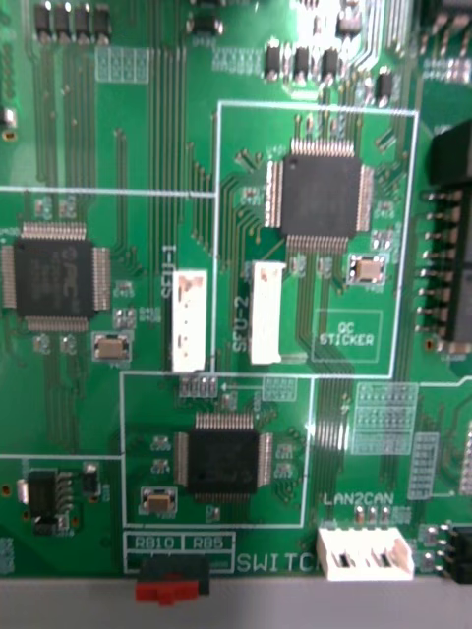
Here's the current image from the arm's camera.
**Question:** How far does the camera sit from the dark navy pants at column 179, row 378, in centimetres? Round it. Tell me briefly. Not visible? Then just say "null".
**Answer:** null

